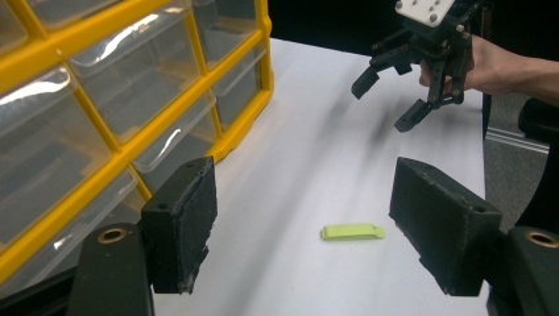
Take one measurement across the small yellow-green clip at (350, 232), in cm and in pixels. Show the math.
Physical size: about 6.9 cm
Edge pixels: (322, 232), (384, 232)
Apparent size = 384 - 322 = 62 px
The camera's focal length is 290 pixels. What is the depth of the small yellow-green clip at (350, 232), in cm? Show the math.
Depth = focal length * physical size / apparent size = 290 * 6.9 / 62 = 32.3 cm
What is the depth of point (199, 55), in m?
0.289
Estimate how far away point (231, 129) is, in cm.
39.2
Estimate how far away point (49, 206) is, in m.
0.198
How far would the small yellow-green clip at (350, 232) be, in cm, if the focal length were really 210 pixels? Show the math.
Depth = focal length * physical size / apparent size = 210 * 6.9 / 62 = 23.4 cm
